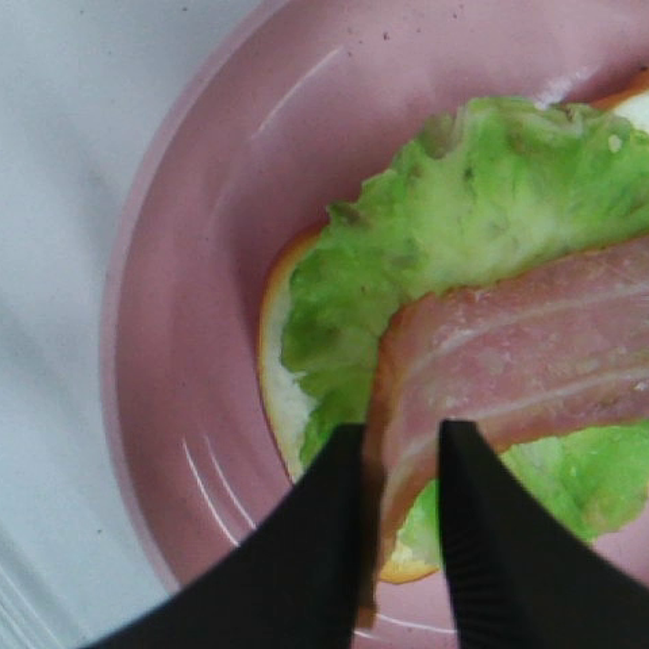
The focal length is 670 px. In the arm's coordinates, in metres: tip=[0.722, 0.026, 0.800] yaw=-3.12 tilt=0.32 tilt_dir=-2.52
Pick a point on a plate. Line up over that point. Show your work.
Plate: at (304, 102)
Spot straight below the gripper: (400, 470)
Offset right in the picture ≈ -0.009 m
Offset up in the picture ≈ 0.069 m
Picture right, in the arm's axes = (cos(yaw), sin(yaw)) = (cos(-3.12), sin(-3.12)) = (-1.000, -0.022)
Picture up, in the arm's axes = (-sin(yaw), cos(yaw)) = (0.022, -1.000)
Move = offset right · picture right + offset up · picture up = -0.009 · (-1.000, -0.022) + 0.069 · (0.022, -1.000) = (0.011, -0.069) m
New position = tip + move = (0.722, 0.026) + (0.011, -0.069) = (0.733, -0.043) m
Length of the move = √(0.011² + (-0.069)²) = 0.070 m
Lined up to begin with (within 0.02 m)? 0.070 ≥ 0.02, so no
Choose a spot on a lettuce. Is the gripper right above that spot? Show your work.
Lettuce: at (506, 185)
Spot straight below the gripper: (400, 470)
Offset right in the picture ≈ 0.034 m
Offset up in the picture ≈ 0.050 m
Picture right, in the arm's axes = (cos(yaw), sin(yaw)) = (cos(-3.12), sin(-3.12)) = (-1.000, -0.022)
Picture up, in the arm's axes = (-sin(yaw), cos(yaw)) = (0.022, -1.000)
Move = offset right · picture right + offset up · picture up = 0.034 · (-1.000, -0.022) + 0.050 · (0.022, -1.000) = (-0.033, -0.051) m
New position = tip + move = (0.722, 0.026) + (-0.033, -0.051) = (0.689, -0.025) m
Length of the move = √((-0.033)² + (-0.051)²) = 0.061 m
Lined up (within 0.02 m)? 0.061 ≥ 0.02, so no
